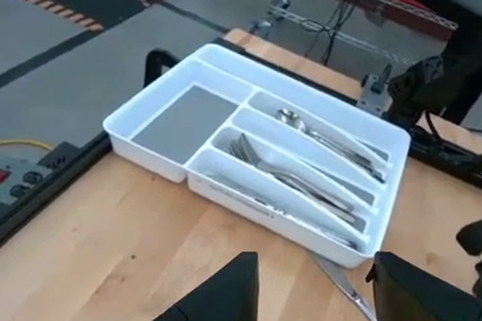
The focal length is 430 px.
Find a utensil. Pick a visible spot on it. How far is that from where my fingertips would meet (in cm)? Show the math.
Where the fingertips would meet: pixel (321, 272), depth ≈ 11.0 cm
Utensil: pixel (242, 150), depth ≈ 59.6 cm
Forward = object depth - fingertip depth = 59.6 - 11.0 = 48.6 cm
Right of the fingertips ≈ -6.5 cm
Down from the fingertips ≈ -8.7 cm
Straight-line distance = √(forward² + right² + down²) = √(48.6² + (-6.5)² + (-8.7)²) = 49.8 cm
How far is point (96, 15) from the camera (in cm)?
247.5
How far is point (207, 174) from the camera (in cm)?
57.0
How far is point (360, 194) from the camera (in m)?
0.639
